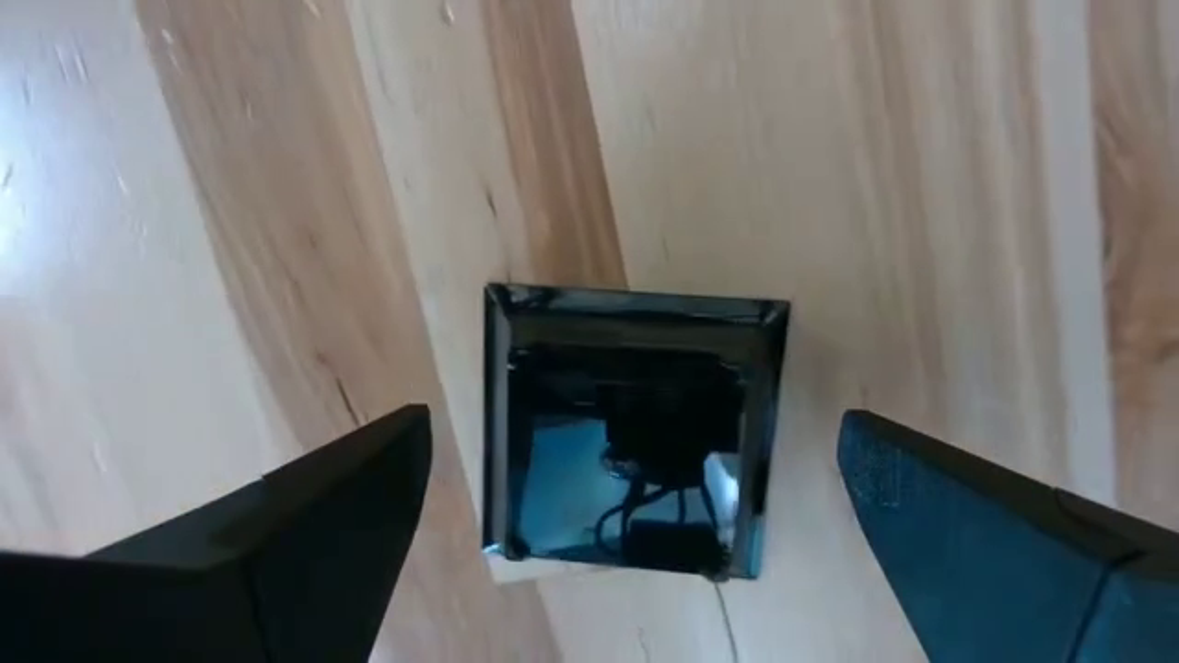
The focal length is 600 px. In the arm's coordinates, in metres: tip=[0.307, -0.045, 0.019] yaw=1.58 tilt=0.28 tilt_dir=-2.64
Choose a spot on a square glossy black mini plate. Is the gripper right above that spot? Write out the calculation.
Square glossy black mini plate: at (627, 433)
Going straight down, the gripper lands at: (648, 440)
Offset right in the picture ≈ -0.004 m
Offset up in the picture ≈ 0.001 m
Picture right, in the arm's axes = (cos(yaw), sin(yaw)) = (cos(1.58), sin(1.58)) = (-0.009, 1.000)
Picture up, in the arm's axes = (-sin(yaw), cos(yaw)) = (-1.000, -0.009)
Move = offset right × picture right + offset up × picture up = -0.004 × (-0.009, 1.000) + 0.001 × (-1.000, -0.009) = (-0.001, -0.004) m
Goal = tip + move = (0.307, -0.045) + (-0.001, -0.004) = (0.306, -0.049) m
Length of the move = √((-0.001)² + (-0.004)²) = 0.004 m
Lined up (within 0.02 m)? 0.004 < 0.02, so yes
